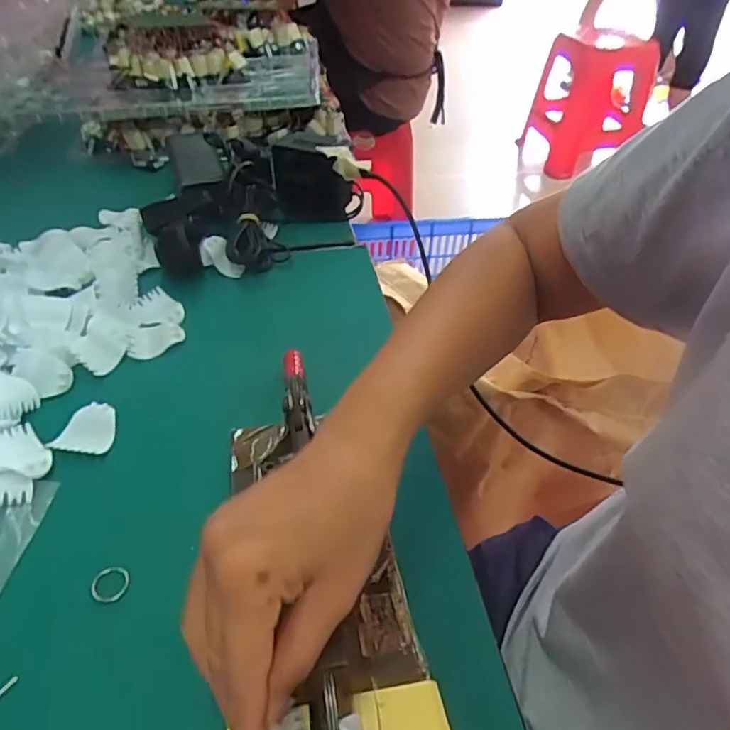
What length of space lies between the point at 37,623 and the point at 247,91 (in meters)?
0.644

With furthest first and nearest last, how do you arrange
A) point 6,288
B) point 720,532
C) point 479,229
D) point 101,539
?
point 479,229 → point 6,288 → point 101,539 → point 720,532

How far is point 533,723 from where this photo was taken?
35.1 centimetres

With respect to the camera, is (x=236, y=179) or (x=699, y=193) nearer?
(x=699, y=193)

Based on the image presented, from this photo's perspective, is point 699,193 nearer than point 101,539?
Yes

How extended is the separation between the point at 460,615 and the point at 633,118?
2.666m

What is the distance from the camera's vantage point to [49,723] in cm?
28.6

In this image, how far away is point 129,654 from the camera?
1.018ft

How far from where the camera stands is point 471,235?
1.332m

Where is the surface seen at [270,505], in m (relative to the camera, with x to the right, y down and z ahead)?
(-0.040, 0.060, 0.243)

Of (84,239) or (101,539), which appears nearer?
(101,539)

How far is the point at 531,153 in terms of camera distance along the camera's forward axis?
264.8 centimetres

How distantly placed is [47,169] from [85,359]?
1.238 feet

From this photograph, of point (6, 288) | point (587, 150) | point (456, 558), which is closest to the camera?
point (456, 558)

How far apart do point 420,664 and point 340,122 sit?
2.212ft

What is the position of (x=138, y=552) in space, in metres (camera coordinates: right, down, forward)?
(-0.141, 0.117, 0.353)

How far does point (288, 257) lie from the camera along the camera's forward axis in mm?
571

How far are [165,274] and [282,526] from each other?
37.5 centimetres

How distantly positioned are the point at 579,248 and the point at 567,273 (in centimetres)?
4.4

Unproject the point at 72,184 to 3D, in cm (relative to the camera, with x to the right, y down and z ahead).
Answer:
(-35.5, -22.0, 69.1)

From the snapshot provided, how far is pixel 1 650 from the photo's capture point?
0.307 meters

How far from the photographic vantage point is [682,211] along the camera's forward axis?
0.284 meters

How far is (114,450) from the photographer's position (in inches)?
15.83
